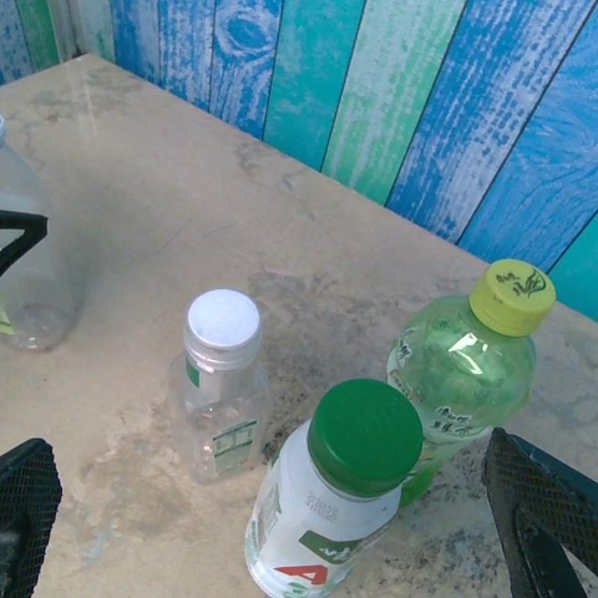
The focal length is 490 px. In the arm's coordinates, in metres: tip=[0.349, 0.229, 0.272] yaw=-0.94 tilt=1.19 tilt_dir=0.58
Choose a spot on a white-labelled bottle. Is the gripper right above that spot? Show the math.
White-labelled bottle: at (332, 525)
Where the gripper would land: below the picture
Gap right in the picture ≈ 0.038 m
Gap up in the picture ≈ 0.018 m
Picture right, in the arm's axes = (cos(yaw), sin(yaw)) = (cos(-0.94), sin(-0.94)) = (0.590, -0.808)
Picture up, in the arm's axes = (-sin(yaw), cos(yaw)) = (0.808, 0.590)
Move = gap right · picture right + gap up · picture up = 0.038 · (0.590, -0.808) + 0.018 · (0.808, 0.590) = (0.037, -0.020) m
New position = tip + move = (0.349, 0.229) + (0.037, -0.020) = (0.386, 0.209) m
Length of the move = √(0.037² + (-0.020)²) = 0.042 m
Lined up (within 0.02 m)? 0.042 ≥ 0.02, so no
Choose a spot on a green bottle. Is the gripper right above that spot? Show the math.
Green bottle: at (450, 375)
Where the gripper would land: below the picture
Gap right in the picture ≈ 0.095 m
Gap up in the picture ≈ 0.081 m
Picture right, in the arm's axes = (cos(yaw), sin(yaw)) = (cos(-0.94), sin(-0.94)) = (0.590, -0.808)
Picture up, in the arm's axes = (-sin(yaw), cos(yaw)) = (0.808, 0.590)
Move = gap right · picture right + gap up · picture up = 0.095 · (0.590, -0.808) + 0.081 · (0.808, 0.590) = (0.121, -0.029) m
New position = tip + move = (0.349, 0.229) + (0.121, -0.029) = (0.470, 0.200) m
Length of the move = √(0.121² + (-0.029)²) = 0.124 m
Lined up (within 0.02 m)? 0.124 ≥ 0.02, so no
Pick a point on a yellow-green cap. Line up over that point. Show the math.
Yellow-green cap: at (512, 295)
Where the gripper would land: below the picture
Gap right in the picture ≈ 0.105 m
Gap up in the picture ≈ 0.092 m
Picture right, in the arm's axes = (cos(yaw), sin(yaw)) = (cos(-0.94), sin(-0.94)) = (0.590, -0.808)
Picture up, in the arm's axes = (-sin(yaw), cos(yaw)) = (0.808, 0.590)
Move = gap right · picture right + gap up · picture up = 0.105 · (0.590, -0.808) + 0.092 · (0.808, 0.590) = (0.136, -0.031) m
New position = tip + move = (0.349, 0.229) + (0.136, -0.031) = (0.485, 0.198) m
Length of the move = √(0.136² + (-0.031)²) = 0.139 m
Lined up already (within 0.02 m)? 0.139 ≥ 0.02, so no
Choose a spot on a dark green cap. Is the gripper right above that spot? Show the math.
Dark green cap: at (365, 436)
Where the gripper would land: below the picture
Gap right in the picture ≈ 0.042 m
Gap up in the picture ≈ 0.037 m
Picture right, in the arm's axes = (cos(yaw), sin(yaw)) = (cos(-0.94), sin(-0.94)) = (0.590, -0.808)
Picture up, in the arm's axes = (-sin(yaw), cos(yaw)) = (0.808, 0.590)
Move = gap right · picture right + gap up · picture up = 0.042 · (0.590, -0.808) + 0.037 · (0.808, 0.590) = (0.055, -0.012) m
New position = tip + move = (0.349, 0.229) + (0.055, -0.012) = (0.404, 0.217) m
Length of the move = √(0.055² + (-0.012)²) = 0.056 m
Lined up (within 0.02 m)? 0.056 ≥ 0.02, so no
